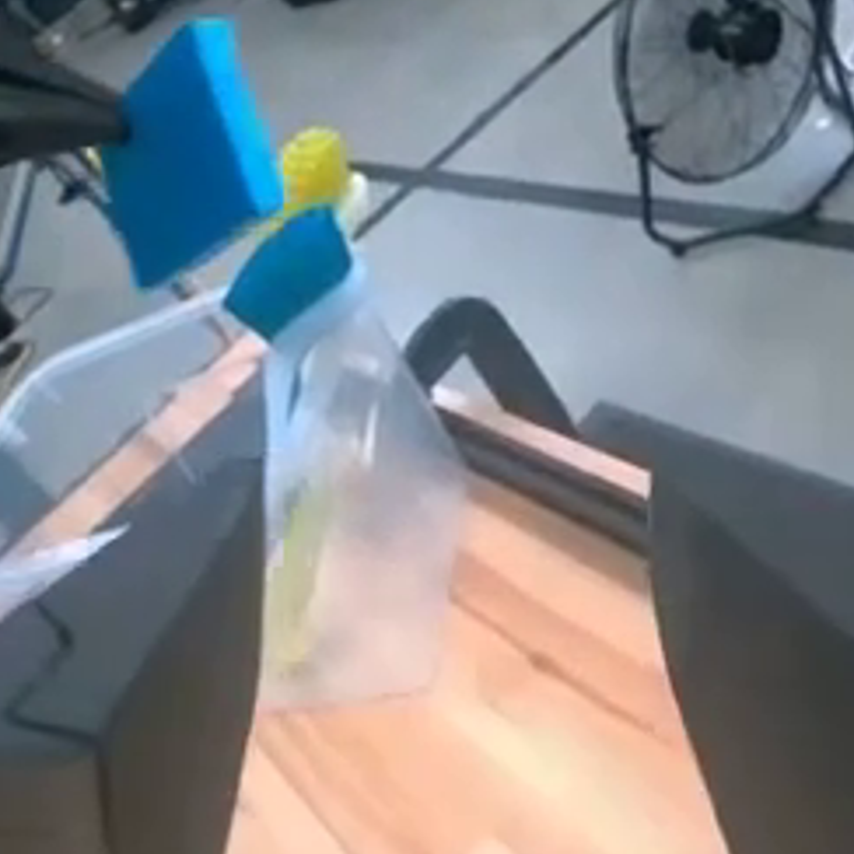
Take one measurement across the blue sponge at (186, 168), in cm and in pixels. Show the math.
Real size ≈ 6.6 cm
Edge pixels: (149, 65), (216, 249)
Size in the image = √((216 − 149)² + (249 − 65)²) = 196 px
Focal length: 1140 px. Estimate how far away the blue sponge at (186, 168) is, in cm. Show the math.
Depth = focal length × real size ÷ size in the image = 1140 × 6.6 ÷ 196 = 38.4 cm
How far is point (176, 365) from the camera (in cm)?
64.2
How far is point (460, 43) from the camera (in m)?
3.781
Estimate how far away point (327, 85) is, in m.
4.230
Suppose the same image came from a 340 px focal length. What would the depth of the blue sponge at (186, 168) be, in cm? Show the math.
Depth = focal length × real size ÷ size in the image = 340 × 6.6 ÷ 196 = 11.4 cm
